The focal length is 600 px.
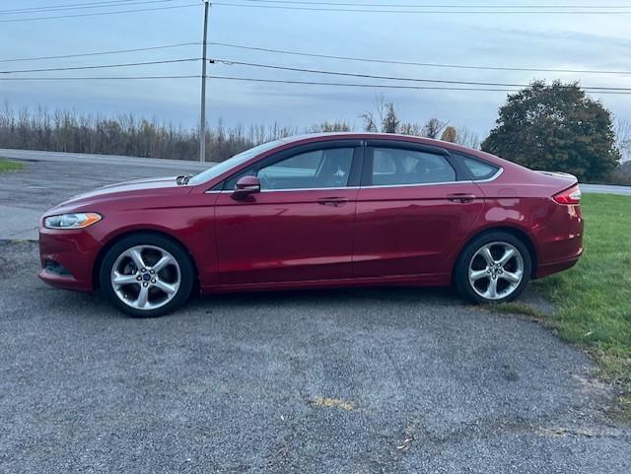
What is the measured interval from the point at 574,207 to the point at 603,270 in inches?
54.4

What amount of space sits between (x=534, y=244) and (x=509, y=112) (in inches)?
1274

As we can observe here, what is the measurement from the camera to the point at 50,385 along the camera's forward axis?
3656mm

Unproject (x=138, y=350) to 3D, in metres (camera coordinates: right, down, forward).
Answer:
(-1.27, 0.81, 4.29)

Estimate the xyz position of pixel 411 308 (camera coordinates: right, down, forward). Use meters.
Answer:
(0.88, 0.66, 5.45)

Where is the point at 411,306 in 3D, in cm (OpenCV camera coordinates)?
(89, 65, 551)

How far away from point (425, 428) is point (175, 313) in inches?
103

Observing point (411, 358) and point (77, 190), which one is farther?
point (77, 190)

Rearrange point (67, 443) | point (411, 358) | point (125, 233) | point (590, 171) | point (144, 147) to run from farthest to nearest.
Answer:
point (144, 147) → point (590, 171) → point (125, 233) → point (411, 358) → point (67, 443)

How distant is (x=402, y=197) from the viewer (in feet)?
17.5

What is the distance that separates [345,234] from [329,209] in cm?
26

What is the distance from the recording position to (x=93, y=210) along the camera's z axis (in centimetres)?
500

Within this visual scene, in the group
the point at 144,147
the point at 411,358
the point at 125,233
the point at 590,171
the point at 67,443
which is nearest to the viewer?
the point at 67,443

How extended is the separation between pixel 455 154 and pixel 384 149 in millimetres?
690

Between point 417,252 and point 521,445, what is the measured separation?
2.52m

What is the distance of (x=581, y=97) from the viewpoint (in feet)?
114

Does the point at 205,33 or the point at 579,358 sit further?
the point at 205,33

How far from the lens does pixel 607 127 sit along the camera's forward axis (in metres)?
35.0

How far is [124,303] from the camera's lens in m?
4.99

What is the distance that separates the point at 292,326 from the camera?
4852mm

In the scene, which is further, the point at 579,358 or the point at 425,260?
the point at 425,260

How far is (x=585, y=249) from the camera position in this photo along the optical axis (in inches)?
316

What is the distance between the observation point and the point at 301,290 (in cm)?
573
